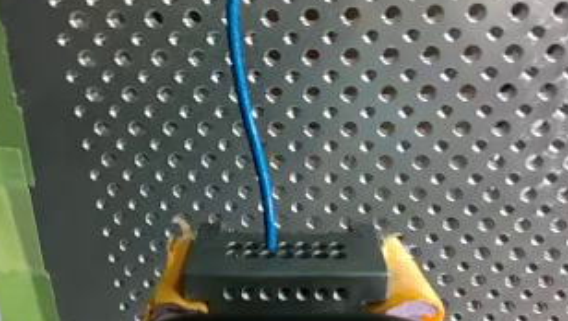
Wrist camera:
Q1. Could you estimate how far pixel x=153, y=137 is from the camera? Use a full sentence.
A1. In camera coordinates, pixel x=153, y=137 has a depth of 31.7 cm.

Q2. Based on this photo, what's the distance between pixel x=24, y=202 and pixel x=273, y=120? Use a full sentence.
A2. The actual distance between pixel x=24, y=202 and pixel x=273, y=120 is close to 16.6 cm.

Q3. what is distance between pixel x=343, y=126 and pixel x=153, y=137
Use a full sentence.
A3. The actual distance between pixel x=343, y=126 and pixel x=153, y=137 is close to 10.8 cm.

Q4. quick q: pixel x=343, y=126 under 17 cm from the cam?
A4. Nope.

Q5. Between pixel x=235, y=275 and pixel x=522, y=255, how far is it? Use a full sentence.
A5. The distance from pixel x=522, y=255 to pixel x=235, y=275 is 27.6 cm.

Q6. Where along the depth axis is pixel x=528, y=202, counting from the camera? Use a full sentence.
A6. The z-distance from the camera to pixel x=528, y=202 is 31.8 cm.

Q7. Tell me the distance from the viewpoint to pixel x=24, y=202. Use a full sentence.
A7. The estimated depth of pixel x=24, y=202 from the camera is 34.4 cm.

